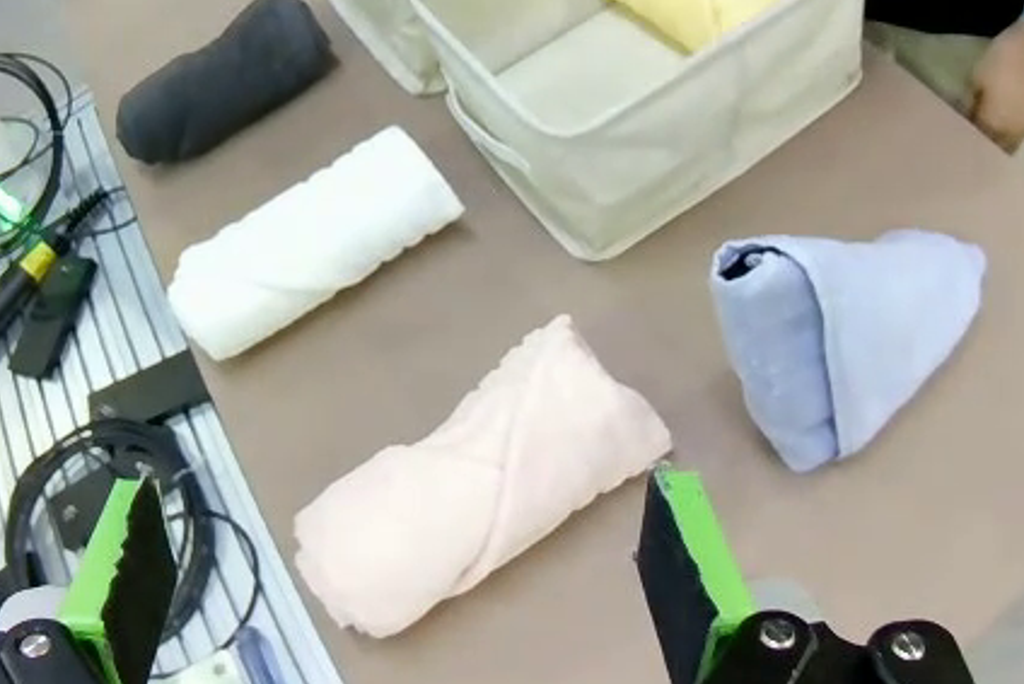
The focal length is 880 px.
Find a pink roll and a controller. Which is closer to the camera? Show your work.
Pink roll: pixel (474, 484), depth ≈ 46.9 cm
Controller: pixel (27, 291), depth ≈ 95.7 cm
Comparison: 46.9 < 95.7
Closer to the camera: pink roll
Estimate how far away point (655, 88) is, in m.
0.508
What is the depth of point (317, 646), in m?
0.652
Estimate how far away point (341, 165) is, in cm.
64.0
